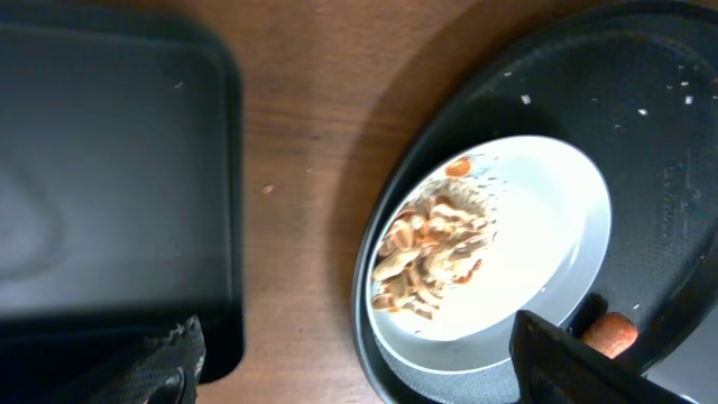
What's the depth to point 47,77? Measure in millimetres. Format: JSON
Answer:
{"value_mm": 164}
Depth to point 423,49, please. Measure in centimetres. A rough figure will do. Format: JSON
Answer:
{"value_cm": 21}
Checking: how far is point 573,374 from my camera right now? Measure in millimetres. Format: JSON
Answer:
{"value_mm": 69}
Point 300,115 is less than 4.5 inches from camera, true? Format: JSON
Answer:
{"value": false}
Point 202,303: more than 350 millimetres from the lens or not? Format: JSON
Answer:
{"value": false}
